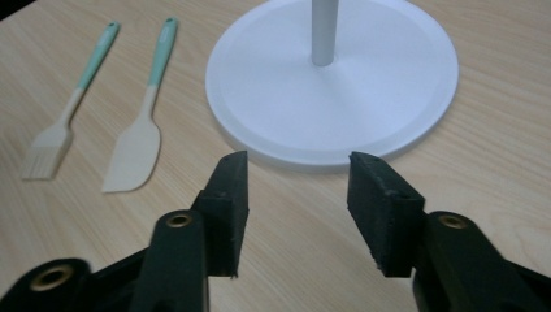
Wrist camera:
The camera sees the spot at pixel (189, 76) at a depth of 27 centimeters.
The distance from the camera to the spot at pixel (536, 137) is 19 centimeters.
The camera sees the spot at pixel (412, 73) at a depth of 22 centimeters.
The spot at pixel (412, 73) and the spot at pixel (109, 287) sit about 23 centimeters from each other.
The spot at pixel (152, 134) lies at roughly 24 centimeters from the camera.
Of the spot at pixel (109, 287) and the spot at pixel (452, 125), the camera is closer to the spot at pixel (109, 287).
